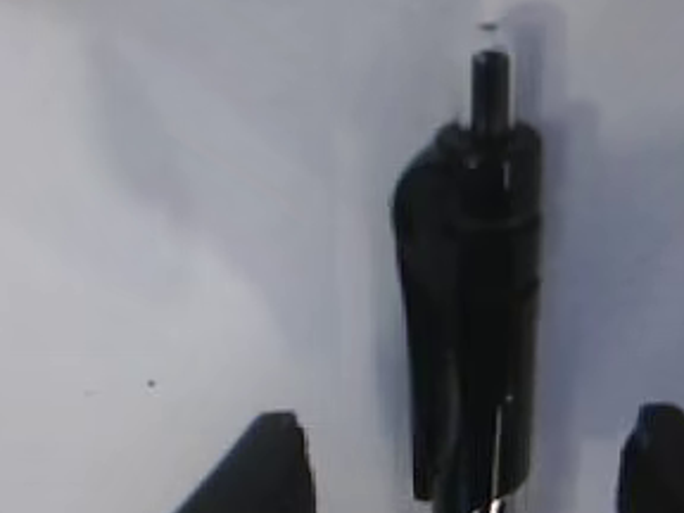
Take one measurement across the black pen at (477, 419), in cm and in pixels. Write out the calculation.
Actual span ≈ 1.4 cm
Edge pixels: (412, 419), (530, 419)
Span in pixels = 530 − 412 = 118 px
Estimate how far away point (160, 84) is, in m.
0.129
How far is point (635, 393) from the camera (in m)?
0.140
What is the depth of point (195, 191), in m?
0.134
